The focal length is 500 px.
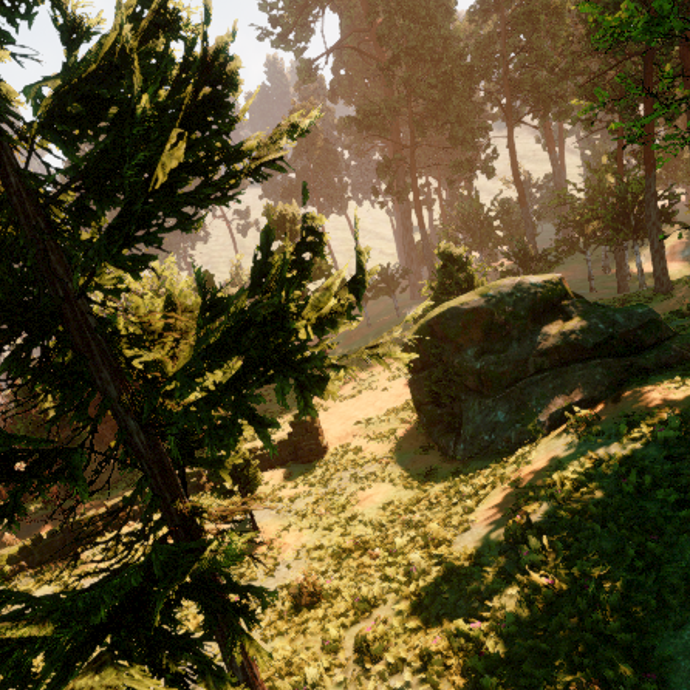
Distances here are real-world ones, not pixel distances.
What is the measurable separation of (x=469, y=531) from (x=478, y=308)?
693 cm

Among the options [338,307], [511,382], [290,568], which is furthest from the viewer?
[511,382]

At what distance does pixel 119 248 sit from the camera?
5779 mm

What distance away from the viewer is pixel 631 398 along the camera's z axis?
1289cm

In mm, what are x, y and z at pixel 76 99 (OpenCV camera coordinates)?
(-3017, -2697, 5745)

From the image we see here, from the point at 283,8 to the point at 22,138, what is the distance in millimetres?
49100

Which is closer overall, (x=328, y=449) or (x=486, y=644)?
(x=486, y=644)

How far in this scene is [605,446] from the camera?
450 inches

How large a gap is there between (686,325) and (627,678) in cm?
1738

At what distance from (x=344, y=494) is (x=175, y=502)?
402 inches

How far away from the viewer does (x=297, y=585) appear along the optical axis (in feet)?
37.6

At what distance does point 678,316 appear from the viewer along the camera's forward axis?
2174 centimetres

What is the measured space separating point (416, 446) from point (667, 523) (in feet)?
33.3

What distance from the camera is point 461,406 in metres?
16.1

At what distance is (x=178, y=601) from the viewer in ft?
14.6

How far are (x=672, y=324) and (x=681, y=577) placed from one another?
52.9 feet

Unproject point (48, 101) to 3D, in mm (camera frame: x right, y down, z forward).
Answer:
(-3125, -2518, 5381)

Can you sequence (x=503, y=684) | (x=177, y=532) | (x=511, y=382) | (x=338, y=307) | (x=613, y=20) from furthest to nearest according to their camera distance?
(x=511, y=382), (x=613, y=20), (x=503, y=684), (x=177, y=532), (x=338, y=307)

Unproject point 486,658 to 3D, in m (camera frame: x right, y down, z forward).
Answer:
(2.33, 5.20, 7.76)

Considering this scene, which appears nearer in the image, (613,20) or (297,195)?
(613,20)

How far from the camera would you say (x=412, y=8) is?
43.0 meters

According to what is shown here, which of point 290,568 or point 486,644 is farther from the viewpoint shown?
point 290,568

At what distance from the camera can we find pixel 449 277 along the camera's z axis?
20433 mm
